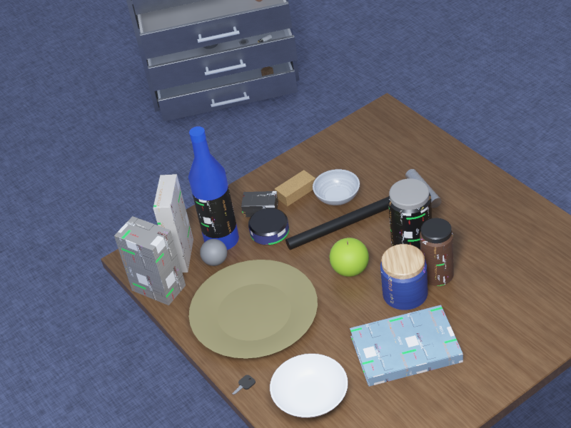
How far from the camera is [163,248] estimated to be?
83.38 inches

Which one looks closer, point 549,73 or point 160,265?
point 160,265

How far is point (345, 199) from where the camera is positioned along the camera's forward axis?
2.311 metres

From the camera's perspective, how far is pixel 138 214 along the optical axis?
344.2cm

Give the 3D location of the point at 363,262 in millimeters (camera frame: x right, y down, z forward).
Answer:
(156, 98, 2156)

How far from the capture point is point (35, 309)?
319.5 cm

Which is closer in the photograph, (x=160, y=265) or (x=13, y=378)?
(x=160, y=265)

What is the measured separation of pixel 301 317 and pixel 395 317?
18.6 centimetres

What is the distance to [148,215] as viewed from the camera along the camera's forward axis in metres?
3.433

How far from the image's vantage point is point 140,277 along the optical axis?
2.182m

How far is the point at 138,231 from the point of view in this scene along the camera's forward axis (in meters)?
2.127

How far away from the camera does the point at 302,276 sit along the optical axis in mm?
2187

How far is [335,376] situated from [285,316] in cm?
19.3

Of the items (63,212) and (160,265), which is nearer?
(160,265)

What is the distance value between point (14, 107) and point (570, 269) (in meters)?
2.433

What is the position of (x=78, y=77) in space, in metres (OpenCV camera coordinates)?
(-0.775, -0.511, 4.027)

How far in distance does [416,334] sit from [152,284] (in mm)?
542
